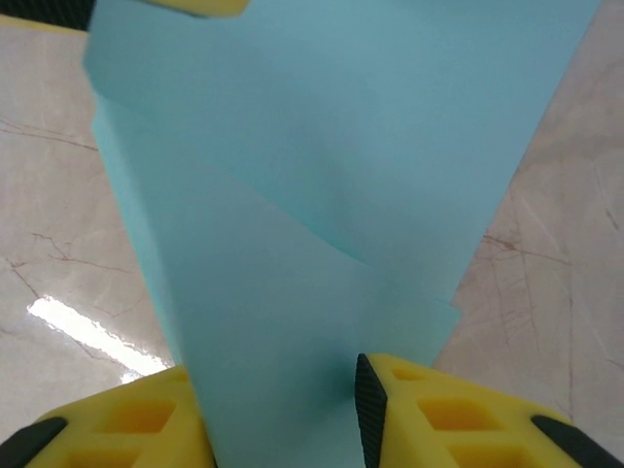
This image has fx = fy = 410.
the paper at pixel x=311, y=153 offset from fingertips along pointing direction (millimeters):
23
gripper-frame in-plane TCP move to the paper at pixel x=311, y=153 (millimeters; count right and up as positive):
(+3, +46)
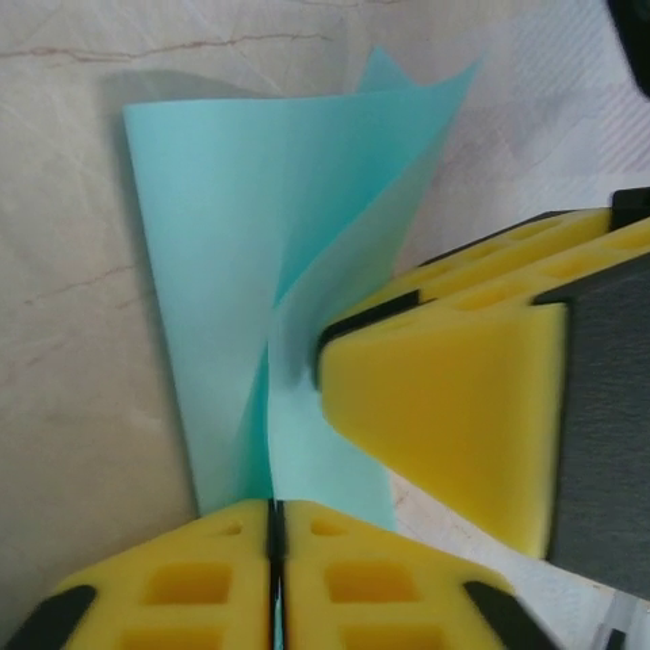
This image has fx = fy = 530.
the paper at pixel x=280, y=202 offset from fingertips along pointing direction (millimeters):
25
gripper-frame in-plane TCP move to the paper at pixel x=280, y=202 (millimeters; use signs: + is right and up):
(+1, +51)
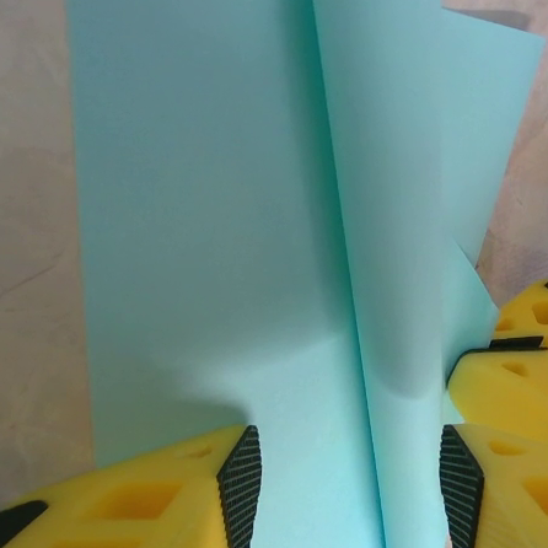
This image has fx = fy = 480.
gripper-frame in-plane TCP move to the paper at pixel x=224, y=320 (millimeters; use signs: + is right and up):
(-20, +30)
